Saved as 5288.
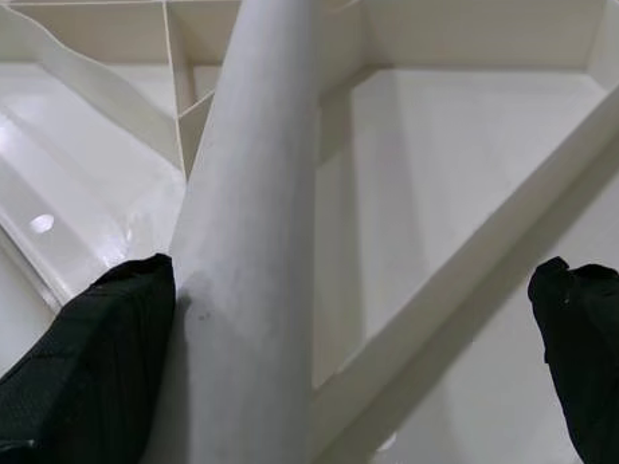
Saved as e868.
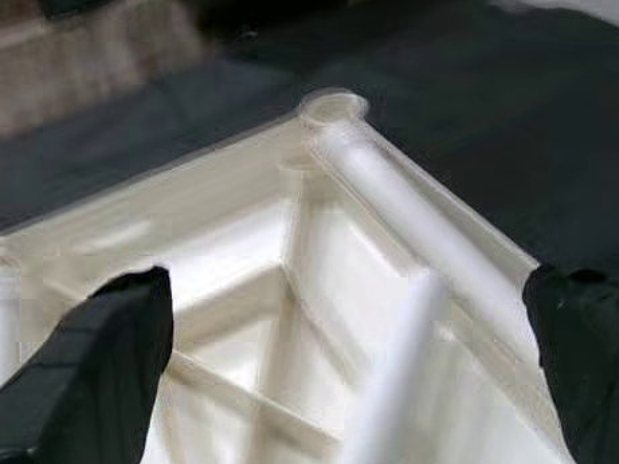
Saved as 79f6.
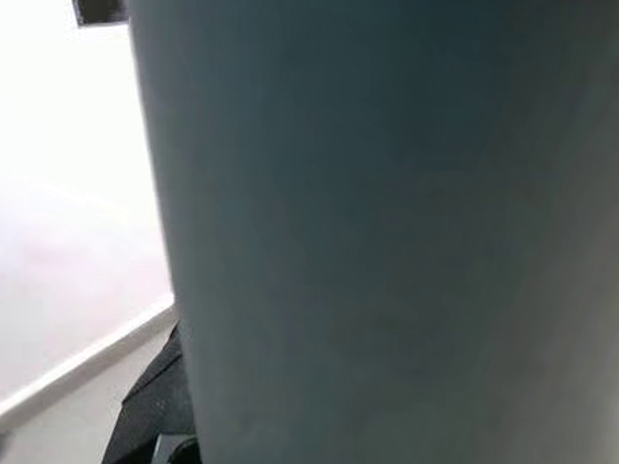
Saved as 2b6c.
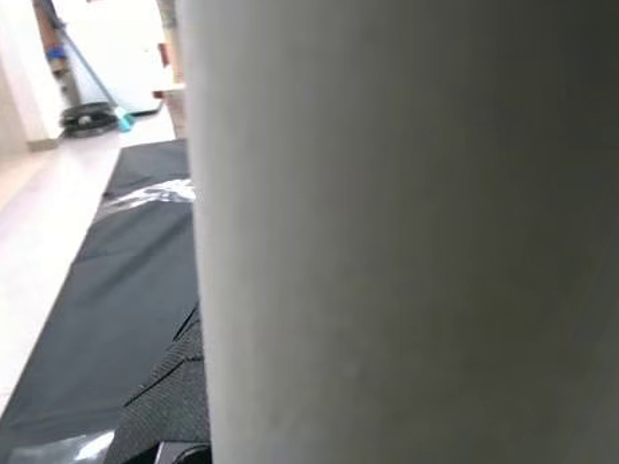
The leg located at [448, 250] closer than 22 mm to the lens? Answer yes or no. no
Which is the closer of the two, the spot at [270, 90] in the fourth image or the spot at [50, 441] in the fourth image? the spot at [270, 90] in the fourth image
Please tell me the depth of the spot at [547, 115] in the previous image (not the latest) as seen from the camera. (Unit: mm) about 44 mm
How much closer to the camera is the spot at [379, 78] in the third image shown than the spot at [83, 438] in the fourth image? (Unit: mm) 264 mm
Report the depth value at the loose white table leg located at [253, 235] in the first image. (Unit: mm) about 113 mm
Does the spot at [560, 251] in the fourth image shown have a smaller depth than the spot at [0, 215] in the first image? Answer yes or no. yes
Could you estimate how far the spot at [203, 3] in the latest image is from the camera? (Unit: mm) about 47 mm
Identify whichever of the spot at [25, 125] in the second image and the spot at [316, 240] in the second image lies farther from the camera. the spot at [25, 125] in the second image
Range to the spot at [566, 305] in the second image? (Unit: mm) about 89 mm
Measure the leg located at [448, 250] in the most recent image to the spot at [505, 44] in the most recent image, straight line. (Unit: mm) about 17 mm
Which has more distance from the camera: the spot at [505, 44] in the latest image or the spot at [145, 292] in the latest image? the spot at [145, 292] in the latest image
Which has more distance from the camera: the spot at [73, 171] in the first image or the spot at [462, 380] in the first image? the spot at [73, 171] in the first image
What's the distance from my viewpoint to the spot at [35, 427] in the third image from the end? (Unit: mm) about 59 mm
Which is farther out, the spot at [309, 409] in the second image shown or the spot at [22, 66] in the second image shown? the spot at [22, 66] in the second image shown
